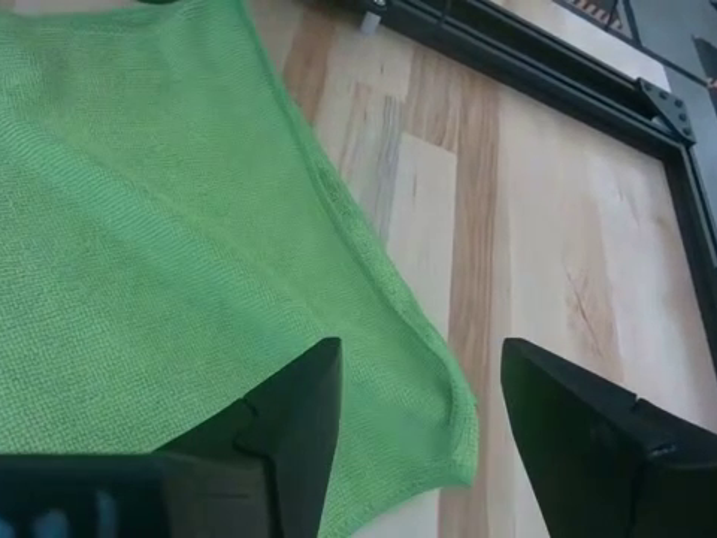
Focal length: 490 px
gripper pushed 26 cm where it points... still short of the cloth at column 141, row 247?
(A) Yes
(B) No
B
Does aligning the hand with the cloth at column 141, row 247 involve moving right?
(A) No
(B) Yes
A
